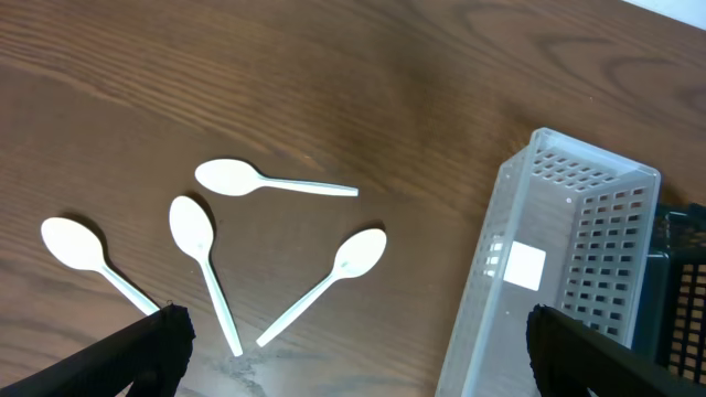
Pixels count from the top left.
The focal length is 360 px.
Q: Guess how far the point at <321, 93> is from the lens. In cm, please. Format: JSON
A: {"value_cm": 40.9}
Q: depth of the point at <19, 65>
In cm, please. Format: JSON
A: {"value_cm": 38.1}
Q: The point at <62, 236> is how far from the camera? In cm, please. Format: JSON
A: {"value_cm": 35.0}
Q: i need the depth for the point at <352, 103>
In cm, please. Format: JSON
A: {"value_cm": 41.0}
